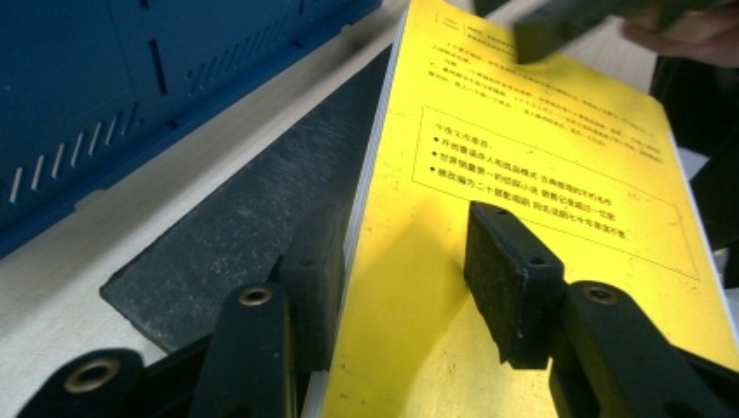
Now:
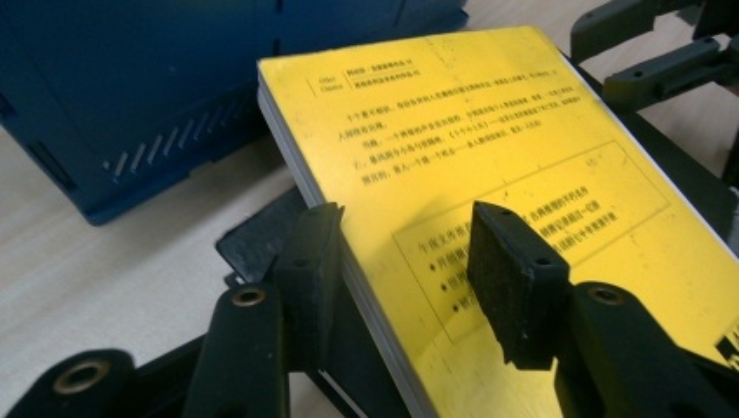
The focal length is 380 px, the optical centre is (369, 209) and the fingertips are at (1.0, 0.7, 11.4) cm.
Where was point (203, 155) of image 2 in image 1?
[90, 183]
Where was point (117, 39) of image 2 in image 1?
out of view
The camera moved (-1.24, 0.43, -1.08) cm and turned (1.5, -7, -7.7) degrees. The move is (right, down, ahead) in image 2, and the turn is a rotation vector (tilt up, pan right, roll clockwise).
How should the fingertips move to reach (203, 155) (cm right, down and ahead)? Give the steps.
Same point in image 1: (90, 183)
Lens distortion: small
Without the rotation = (90, 183) rotated by (-1.5, 7, 7.7) degrees = (161, 163)
Disparity in x = 161 - 203 = -42 px
Pixels from centre = 161 - 369 = -208 px
Depth = (focal length · move right - pixels from centre · move ahead) / disparity = (380 · (-1.24) - (-208) · (-1.08)) / (-42) = (-471.2 - 224.64) / (-42) = -695.84 / (-42) = 16.6 cm
Right of the camera = (x - centre x) · depth / focal length = (203 - 369) · 16.6 / 380 = -7.3 cm
Down from the camera = (y - centre y) · depth / focal length = (155 - 209) · 16.6 / 380 = -2.4 cm
From the fingertips = (right, down, depth) - fingertips = (-7.3, -2.4, 16.6) - (1.0, 0.7, 11.4) = (-8.3, -3.1, 5.2) cm
Would the fingertips close on that exact spot? no
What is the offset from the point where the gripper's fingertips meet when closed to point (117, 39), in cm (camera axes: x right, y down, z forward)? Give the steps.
Same point in image 1: out of view, so can't triangulate
Depth by eye ≈ 9.7 cm
Right of the camera = (x - centre x) · depth / focal length = (117 - 369) · 9.7 / 380 = -6.4 cm
Down from the camera = (y - centre y) · depth / focal length = (39 - 209) · 9.7 / 380 = -4.3 cm
From the fingertips = (right, down, depth) - fingertips = (-6.4, -4.3, 9.7) - (1.0, 0.7, 11.4) = (-7.4, -5.0, -1.7) cm
Would the fingertips close on that exact spot? no
